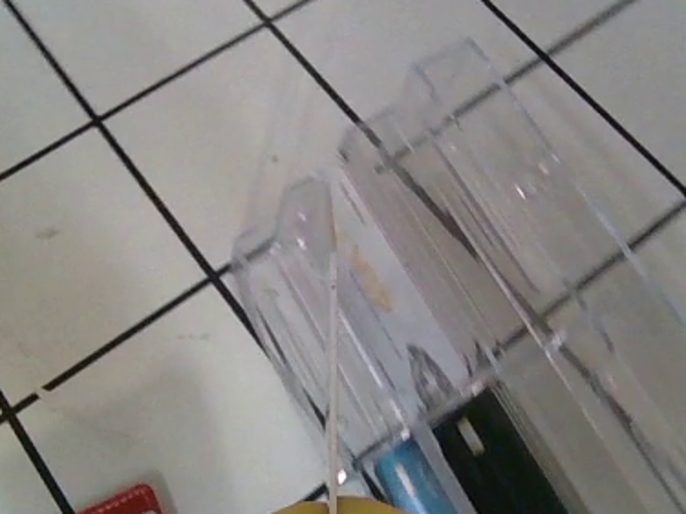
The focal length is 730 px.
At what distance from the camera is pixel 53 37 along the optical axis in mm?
358

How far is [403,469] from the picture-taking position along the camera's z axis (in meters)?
0.250

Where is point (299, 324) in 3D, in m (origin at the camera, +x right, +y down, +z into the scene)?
(-0.019, 0.029, 0.305)

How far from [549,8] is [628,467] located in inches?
9.13

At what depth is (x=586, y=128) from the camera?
353 mm

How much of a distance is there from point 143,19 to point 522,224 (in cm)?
21.4

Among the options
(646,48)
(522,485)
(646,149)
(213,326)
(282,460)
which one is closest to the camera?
(522,485)

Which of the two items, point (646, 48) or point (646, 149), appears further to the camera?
point (646, 48)

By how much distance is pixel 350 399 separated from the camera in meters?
0.294

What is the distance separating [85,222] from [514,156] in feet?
0.655

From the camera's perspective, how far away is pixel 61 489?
27.4 cm

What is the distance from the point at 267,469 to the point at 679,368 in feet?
0.581

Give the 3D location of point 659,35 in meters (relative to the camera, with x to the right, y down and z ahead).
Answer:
(0.162, -0.113, 0.378)

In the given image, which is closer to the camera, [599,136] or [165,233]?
[165,233]

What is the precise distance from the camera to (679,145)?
0.352m

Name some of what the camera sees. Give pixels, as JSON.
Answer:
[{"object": "thin credit card", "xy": [333, 357]}, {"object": "clear plastic box", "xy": [536, 322]}]

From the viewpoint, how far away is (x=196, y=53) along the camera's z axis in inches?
14.11

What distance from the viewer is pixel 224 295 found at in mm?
310
